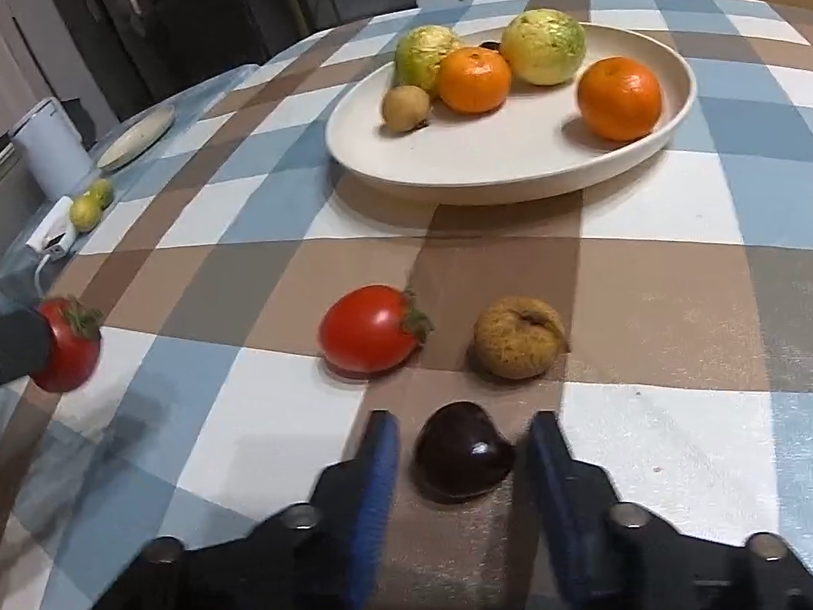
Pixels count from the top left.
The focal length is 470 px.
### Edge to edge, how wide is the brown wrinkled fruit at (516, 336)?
28 mm

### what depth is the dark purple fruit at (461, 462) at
120 mm

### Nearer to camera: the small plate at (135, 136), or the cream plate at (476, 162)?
the cream plate

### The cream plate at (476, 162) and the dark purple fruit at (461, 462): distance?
160 mm

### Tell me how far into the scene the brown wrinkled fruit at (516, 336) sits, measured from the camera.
137 mm

